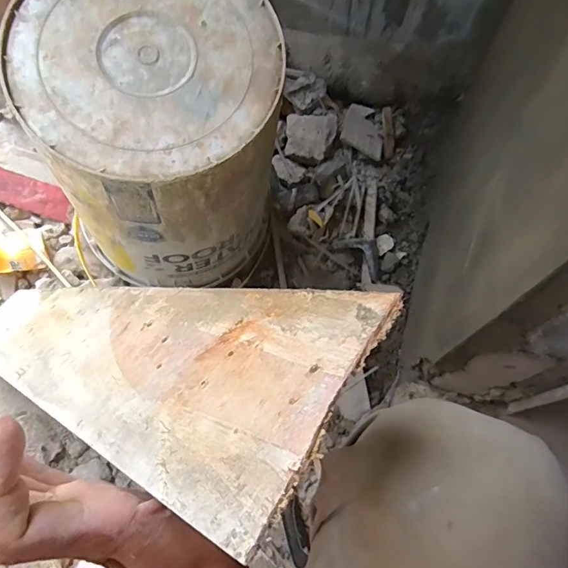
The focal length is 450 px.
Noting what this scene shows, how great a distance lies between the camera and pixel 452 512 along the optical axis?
0.205 m

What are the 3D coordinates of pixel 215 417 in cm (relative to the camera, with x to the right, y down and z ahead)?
(-3.0, 5.9, 19.0)

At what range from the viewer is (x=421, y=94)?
2.942ft

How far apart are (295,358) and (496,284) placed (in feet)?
0.951

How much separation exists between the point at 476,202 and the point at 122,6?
0.448 meters

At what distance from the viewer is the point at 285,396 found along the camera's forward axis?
0.580 feet

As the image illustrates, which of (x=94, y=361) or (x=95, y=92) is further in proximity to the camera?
(x=95, y=92)

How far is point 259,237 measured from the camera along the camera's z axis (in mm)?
766

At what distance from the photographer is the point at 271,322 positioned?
0.221 m

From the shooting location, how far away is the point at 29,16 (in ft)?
1.391

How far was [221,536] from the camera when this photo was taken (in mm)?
144

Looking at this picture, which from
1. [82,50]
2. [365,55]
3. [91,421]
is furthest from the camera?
[365,55]

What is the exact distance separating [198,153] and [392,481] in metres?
0.319

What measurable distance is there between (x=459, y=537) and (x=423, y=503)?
0.019 meters

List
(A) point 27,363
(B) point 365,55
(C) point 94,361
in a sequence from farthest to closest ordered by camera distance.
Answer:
(B) point 365,55 > (A) point 27,363 > (C) point 94,361

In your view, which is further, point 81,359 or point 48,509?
point 81,359

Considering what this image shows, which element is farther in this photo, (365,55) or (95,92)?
(365,55)

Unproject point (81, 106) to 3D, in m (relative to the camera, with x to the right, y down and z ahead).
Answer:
(-0.189, -0.164, 0.409)

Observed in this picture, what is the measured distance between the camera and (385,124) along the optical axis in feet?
3.006

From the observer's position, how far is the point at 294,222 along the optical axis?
0.816m

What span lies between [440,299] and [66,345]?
1.480ft

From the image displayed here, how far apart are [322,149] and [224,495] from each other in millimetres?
755

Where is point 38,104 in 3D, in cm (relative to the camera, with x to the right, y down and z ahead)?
(-22.7, -16.5, 40.3)
